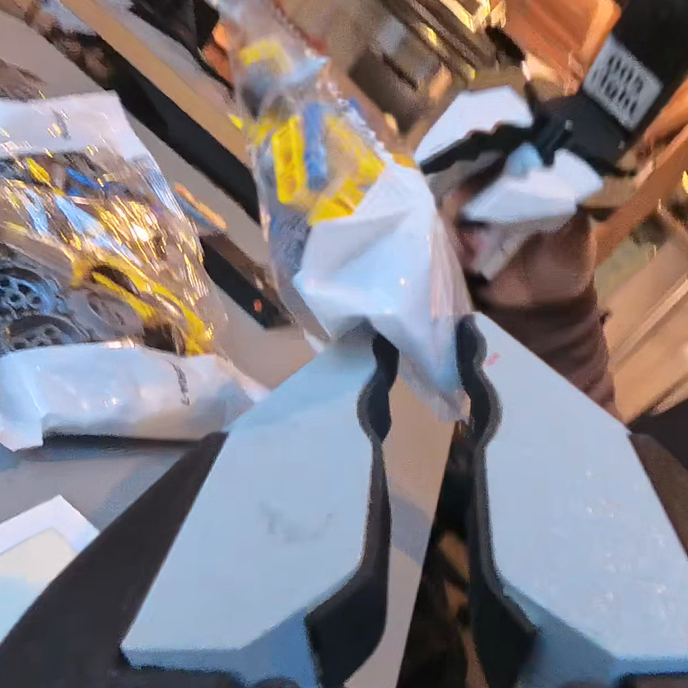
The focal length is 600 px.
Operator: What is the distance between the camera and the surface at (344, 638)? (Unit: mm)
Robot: 70 millimeters
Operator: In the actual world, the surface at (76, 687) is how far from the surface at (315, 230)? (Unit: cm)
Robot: 7.5 centimeters
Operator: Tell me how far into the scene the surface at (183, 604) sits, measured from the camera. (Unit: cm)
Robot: 7.1 centimeters
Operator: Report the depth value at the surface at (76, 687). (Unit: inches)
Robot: 2.5 inches
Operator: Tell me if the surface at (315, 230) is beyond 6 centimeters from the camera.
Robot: Yes
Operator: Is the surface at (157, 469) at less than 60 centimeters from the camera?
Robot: Yes
